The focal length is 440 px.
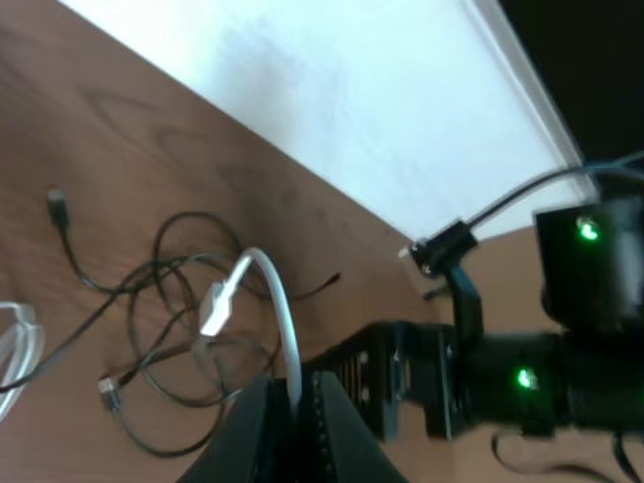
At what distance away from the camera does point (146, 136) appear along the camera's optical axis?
1.777 feet

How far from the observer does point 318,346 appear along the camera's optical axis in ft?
2.29

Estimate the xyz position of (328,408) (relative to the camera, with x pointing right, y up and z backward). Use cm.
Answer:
(0.1, -2.9, -7.6)

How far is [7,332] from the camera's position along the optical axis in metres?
0.37

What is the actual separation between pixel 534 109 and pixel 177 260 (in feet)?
1.86

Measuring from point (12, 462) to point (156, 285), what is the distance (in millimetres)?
213

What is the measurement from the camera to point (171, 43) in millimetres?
550

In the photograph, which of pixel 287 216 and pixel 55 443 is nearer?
pixel 55 443

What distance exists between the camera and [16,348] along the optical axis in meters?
0.37

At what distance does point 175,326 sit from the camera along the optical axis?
50.3 cm

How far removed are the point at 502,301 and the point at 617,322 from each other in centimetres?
81.0

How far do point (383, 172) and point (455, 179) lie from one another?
0.14 m

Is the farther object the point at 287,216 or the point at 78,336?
the point at 287,216

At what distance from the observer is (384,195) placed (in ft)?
2.92

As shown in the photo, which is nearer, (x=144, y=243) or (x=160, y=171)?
(x=144, y=243)

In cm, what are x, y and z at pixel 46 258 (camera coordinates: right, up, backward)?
(-27.0, -1.6, -40.9)

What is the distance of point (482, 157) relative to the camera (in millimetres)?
785
